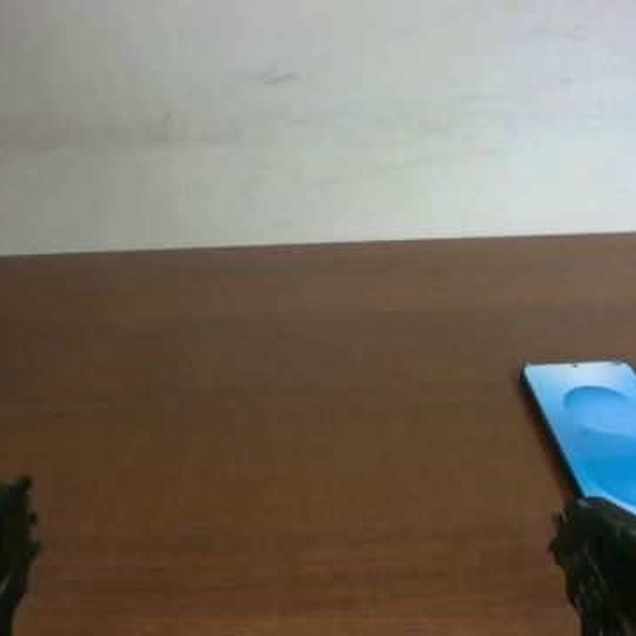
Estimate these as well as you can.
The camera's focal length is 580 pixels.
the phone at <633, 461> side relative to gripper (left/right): right
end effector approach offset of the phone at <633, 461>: 7.1 inches
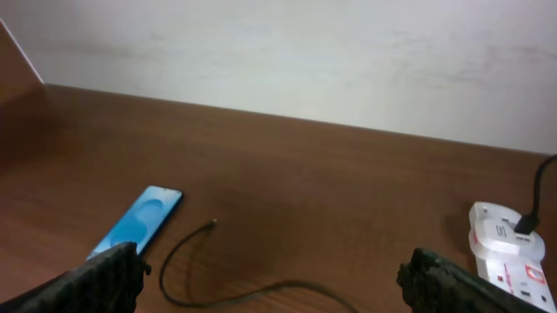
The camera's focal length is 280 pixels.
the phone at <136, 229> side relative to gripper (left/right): left
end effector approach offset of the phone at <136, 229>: 11.0 inches
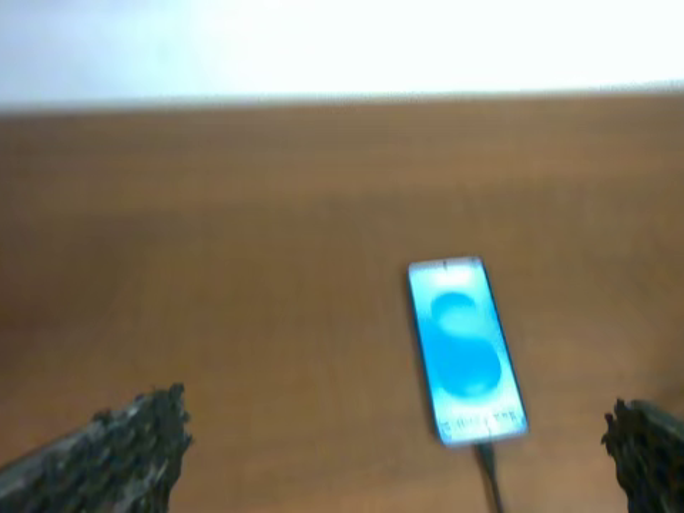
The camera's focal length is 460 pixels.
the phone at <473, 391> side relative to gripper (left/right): right
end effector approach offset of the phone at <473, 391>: 8.9 inches
